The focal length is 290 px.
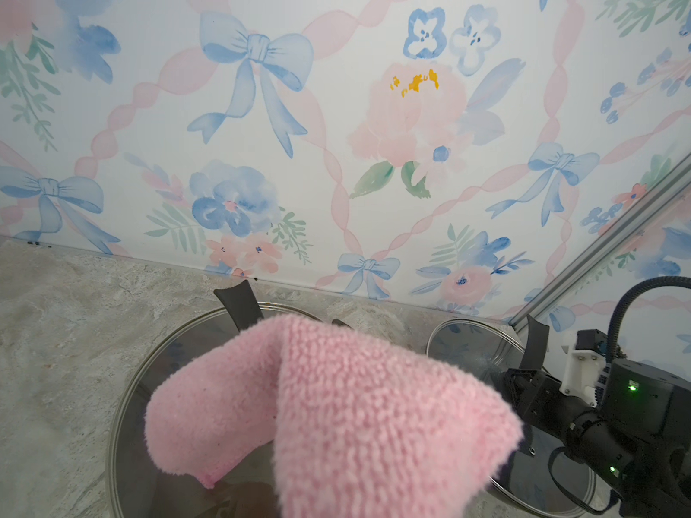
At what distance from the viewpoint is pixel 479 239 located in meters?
0.661

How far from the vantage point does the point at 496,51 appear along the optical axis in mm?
436

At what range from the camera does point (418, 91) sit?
1.483ft

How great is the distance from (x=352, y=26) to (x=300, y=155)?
0.180m

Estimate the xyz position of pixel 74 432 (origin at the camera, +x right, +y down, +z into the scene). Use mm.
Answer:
(-322, 193, 332)

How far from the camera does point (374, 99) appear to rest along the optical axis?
45.0 centimetres

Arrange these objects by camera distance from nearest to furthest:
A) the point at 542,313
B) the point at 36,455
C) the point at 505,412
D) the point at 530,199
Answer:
1. the point at 505,412
2. the point at 36,455
3. the point at 530,199
4. the point at 542,313

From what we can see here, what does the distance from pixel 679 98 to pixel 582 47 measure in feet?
0.768

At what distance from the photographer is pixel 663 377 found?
0.288 meters

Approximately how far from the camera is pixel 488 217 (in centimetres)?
62.6

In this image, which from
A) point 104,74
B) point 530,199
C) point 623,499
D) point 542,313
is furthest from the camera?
point 542,313

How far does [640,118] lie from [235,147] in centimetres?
70.7

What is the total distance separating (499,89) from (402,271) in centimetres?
37.2

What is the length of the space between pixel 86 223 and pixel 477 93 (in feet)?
2.251

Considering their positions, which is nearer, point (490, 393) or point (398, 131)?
point (490, 393)

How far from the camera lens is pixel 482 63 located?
0.443m

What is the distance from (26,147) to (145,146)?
0.524ft

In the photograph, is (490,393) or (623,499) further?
(623,499)

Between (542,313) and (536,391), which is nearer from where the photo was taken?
(536,391)

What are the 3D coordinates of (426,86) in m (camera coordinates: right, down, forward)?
(0.123, -0.246, 0.451)

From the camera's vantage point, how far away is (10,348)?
14.39 inches

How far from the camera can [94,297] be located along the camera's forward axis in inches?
17.73

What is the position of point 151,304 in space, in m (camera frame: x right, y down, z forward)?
(-0.327, 0.071, 0.479)
